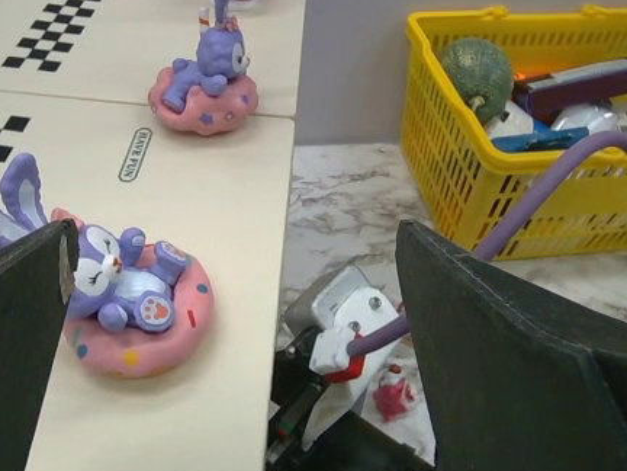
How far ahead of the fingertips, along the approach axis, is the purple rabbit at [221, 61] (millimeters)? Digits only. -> 159
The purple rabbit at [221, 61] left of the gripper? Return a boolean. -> True
